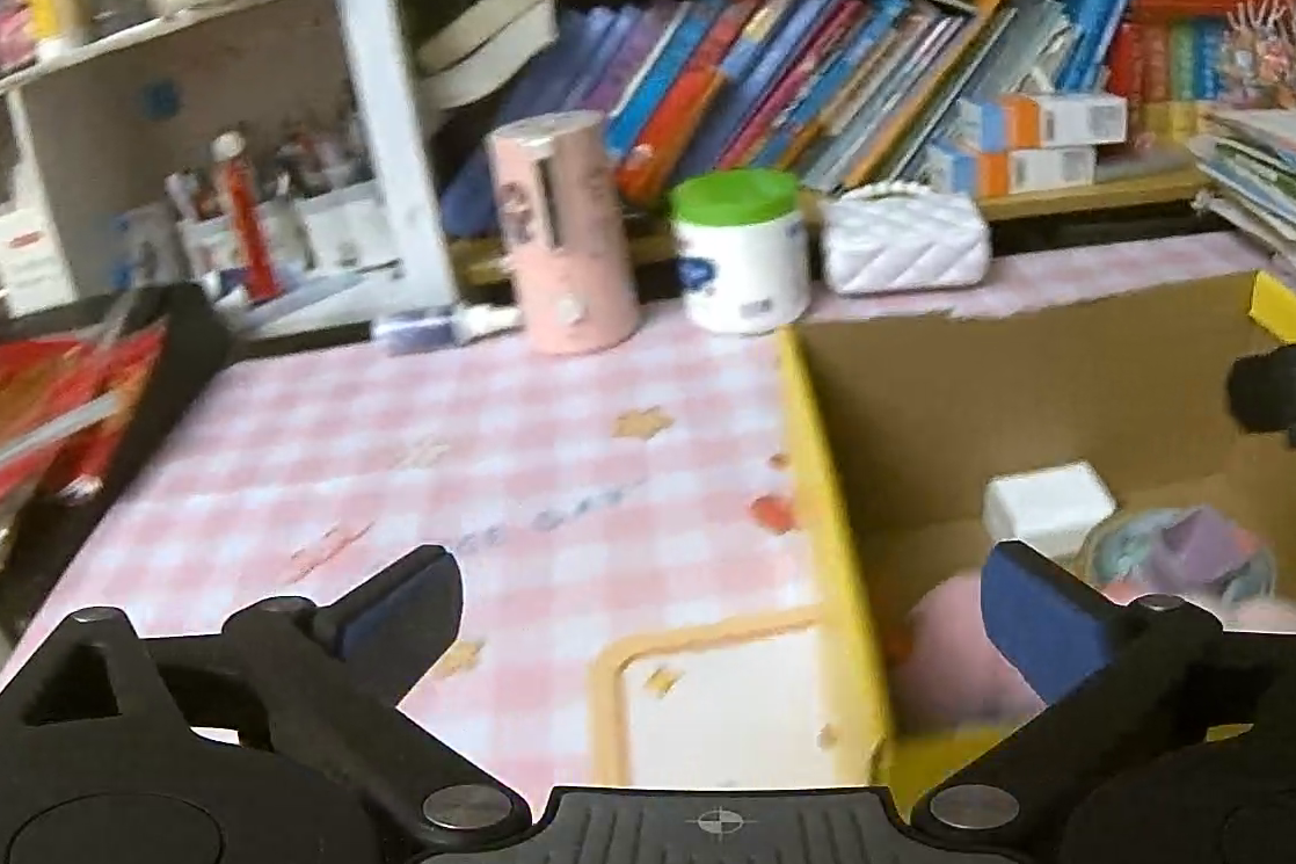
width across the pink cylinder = 86 mm
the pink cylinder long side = 172 mm
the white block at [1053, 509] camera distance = 374 mm
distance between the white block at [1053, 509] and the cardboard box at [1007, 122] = 441 mm
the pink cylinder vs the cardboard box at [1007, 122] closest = the pink cylinder
